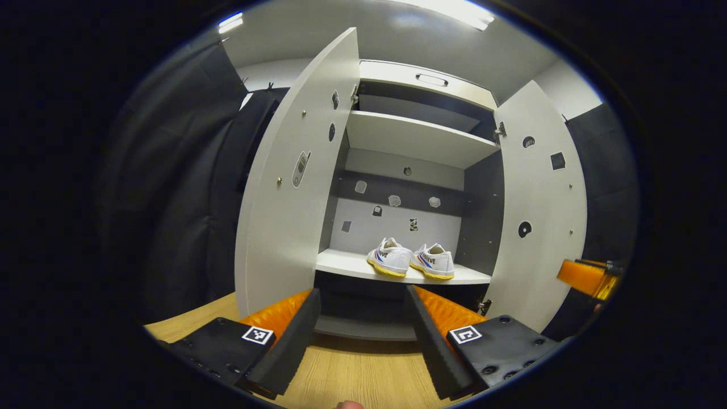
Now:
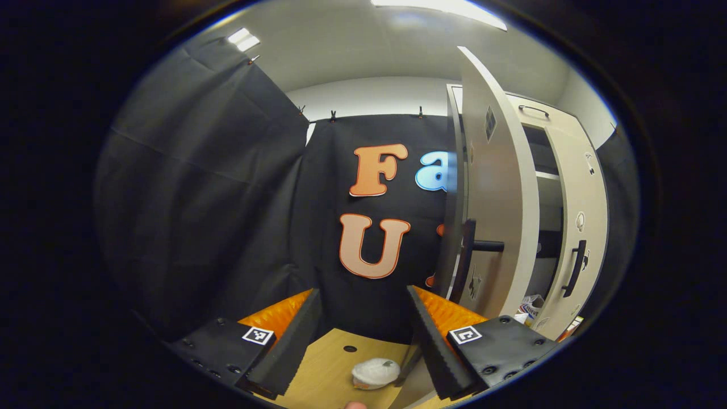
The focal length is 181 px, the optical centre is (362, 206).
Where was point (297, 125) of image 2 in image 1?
[235, 93]
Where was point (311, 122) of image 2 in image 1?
[249, 92]
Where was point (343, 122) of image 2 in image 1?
[276, 93]
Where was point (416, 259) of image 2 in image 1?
hidden
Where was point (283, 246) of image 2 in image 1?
[204, 198]
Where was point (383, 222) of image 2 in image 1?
hidden
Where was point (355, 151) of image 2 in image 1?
hidden
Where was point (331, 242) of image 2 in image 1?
hidden
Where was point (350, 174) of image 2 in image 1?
hidden
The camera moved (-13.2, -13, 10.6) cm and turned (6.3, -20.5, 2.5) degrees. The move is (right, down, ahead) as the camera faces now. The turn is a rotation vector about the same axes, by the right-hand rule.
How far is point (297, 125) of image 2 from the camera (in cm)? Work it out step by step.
In image 1: (235, 93)
Lens distortion: too large to triangulate
Depth by eye ≈ 85.1 cm
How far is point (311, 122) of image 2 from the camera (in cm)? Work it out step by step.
In image 1: (249, 92)
Lens distortion: too large to triangulate
Depth by eye ≈ 101.5 cm
